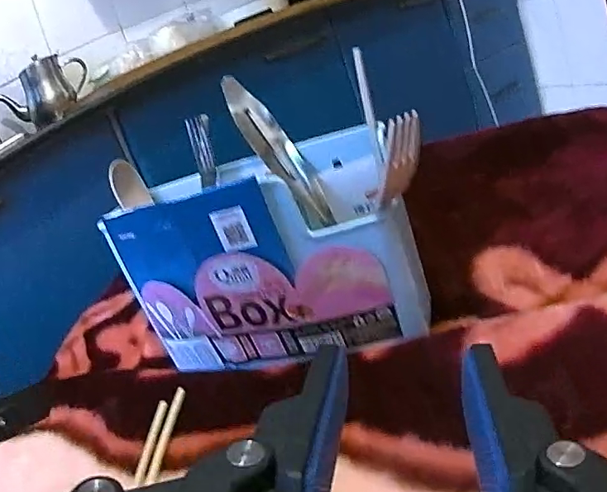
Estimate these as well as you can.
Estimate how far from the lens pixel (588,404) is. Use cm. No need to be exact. 19 cm.
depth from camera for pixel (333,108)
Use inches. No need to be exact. 38 in.
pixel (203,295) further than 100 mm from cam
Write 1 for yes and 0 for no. 1
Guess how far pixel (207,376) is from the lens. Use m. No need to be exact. 0.33 m.
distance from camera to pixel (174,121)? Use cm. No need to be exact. 78 cm.
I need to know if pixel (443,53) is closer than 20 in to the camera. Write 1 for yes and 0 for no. 0
